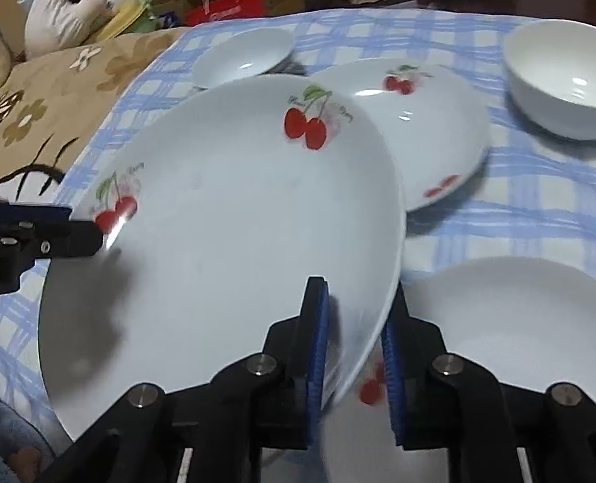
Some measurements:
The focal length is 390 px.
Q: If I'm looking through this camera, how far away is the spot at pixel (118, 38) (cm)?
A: 61.3 cm.
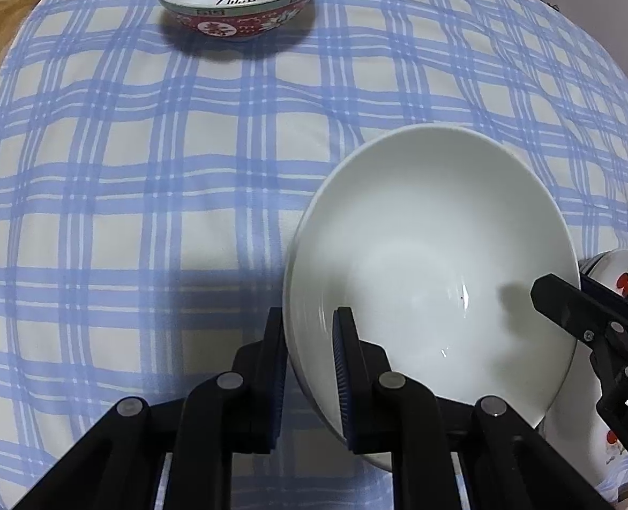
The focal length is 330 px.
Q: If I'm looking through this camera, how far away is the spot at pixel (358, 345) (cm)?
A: 9.6 cm.
